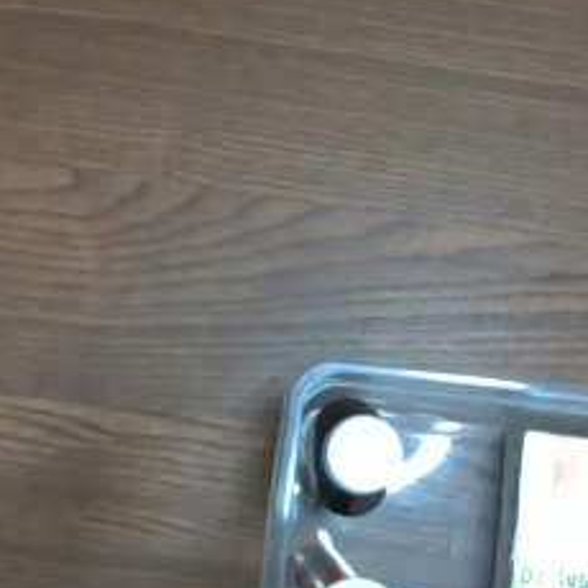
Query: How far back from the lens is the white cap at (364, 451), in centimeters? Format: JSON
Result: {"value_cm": 31.8}
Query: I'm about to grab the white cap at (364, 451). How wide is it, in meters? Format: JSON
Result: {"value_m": 0.030}
